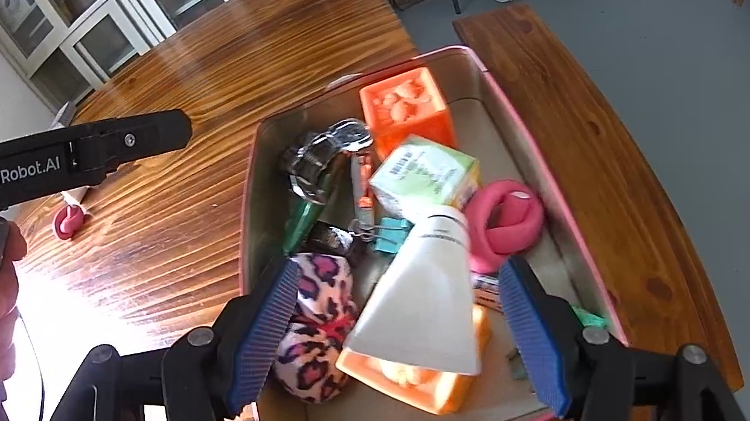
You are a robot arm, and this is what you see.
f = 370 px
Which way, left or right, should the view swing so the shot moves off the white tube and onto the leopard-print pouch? left
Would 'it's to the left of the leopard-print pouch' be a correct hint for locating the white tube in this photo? no
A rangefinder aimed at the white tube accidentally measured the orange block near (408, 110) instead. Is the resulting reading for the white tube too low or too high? too high
